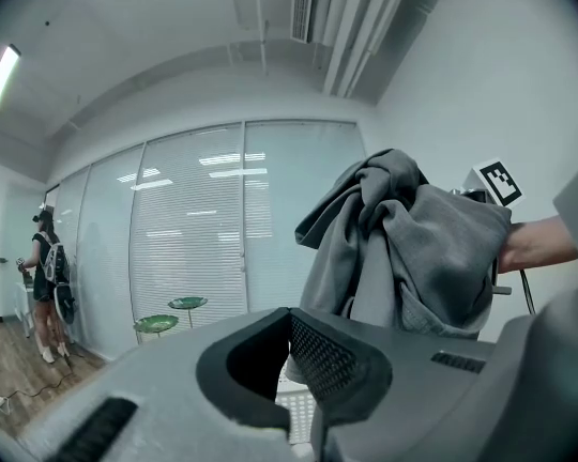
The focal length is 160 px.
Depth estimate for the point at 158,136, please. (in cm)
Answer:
Approx. 121 centimetres
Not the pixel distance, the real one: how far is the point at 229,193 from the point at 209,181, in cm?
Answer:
Approx. 22 centimetres
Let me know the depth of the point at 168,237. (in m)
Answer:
Approx. 1.13 metres
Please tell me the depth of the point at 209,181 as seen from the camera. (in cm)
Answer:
Approx. 120 centimetres
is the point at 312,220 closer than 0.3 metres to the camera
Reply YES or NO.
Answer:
YES
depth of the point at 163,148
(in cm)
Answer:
Approx. 123 centimetres
